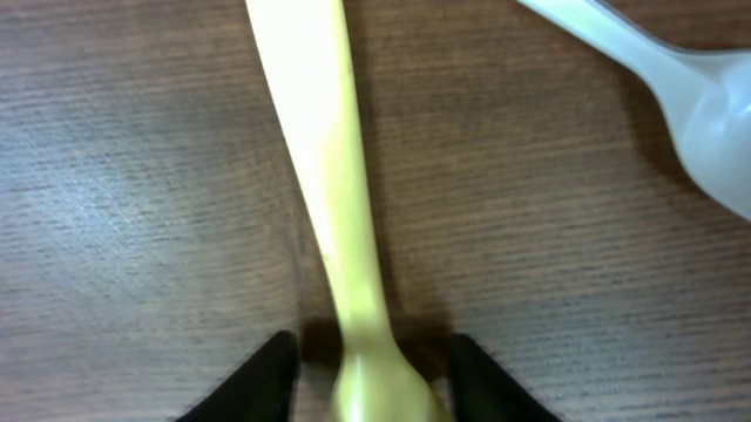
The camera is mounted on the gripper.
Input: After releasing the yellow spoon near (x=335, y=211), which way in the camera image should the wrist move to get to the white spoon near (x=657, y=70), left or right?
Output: right
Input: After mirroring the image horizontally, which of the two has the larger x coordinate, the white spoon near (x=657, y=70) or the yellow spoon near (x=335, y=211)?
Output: the yellow spoon
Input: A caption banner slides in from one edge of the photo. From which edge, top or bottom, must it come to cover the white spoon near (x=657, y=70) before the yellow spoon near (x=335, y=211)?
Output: top
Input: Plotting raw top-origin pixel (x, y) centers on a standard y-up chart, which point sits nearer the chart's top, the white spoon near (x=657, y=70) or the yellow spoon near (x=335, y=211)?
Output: the yellow spoon
